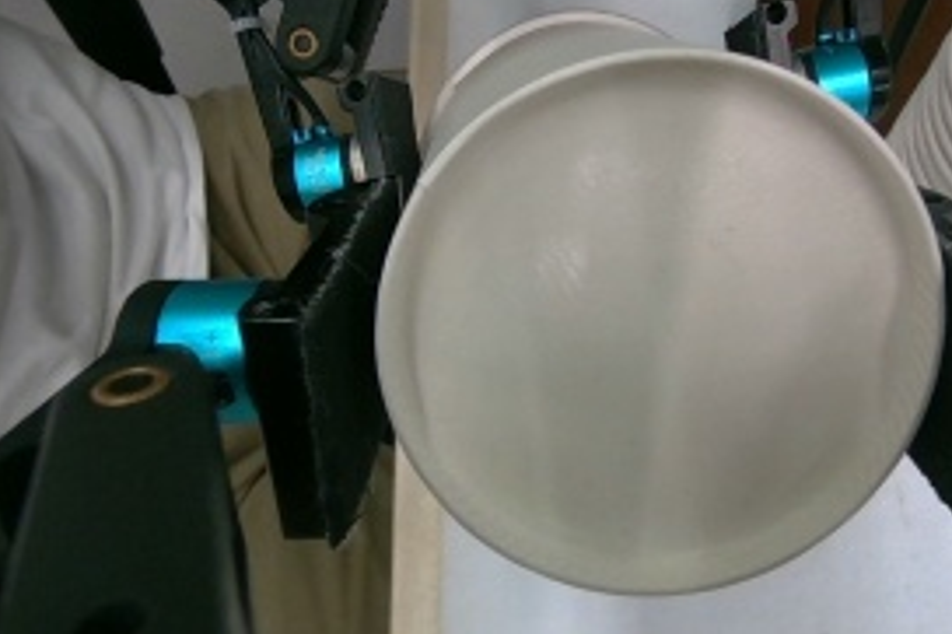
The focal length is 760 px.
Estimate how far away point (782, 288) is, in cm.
8.2
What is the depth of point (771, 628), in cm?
21.9
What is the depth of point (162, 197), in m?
0.355
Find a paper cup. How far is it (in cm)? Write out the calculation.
Pixel: (663, 295)
Edges: (379, 318), (939, 318)
Span in pixels = 939 - 379 = 560 px
True span ≈ 6.1 cm
Depth = focal length × true span / span in pixels = 760 × 6.1 / 560 = 8.3 cm
